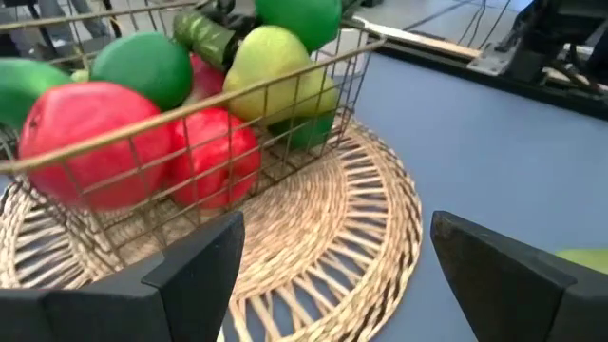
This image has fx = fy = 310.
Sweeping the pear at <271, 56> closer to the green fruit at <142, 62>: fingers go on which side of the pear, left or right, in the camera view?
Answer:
right
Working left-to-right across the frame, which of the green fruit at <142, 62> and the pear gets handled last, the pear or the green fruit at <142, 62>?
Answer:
the pear
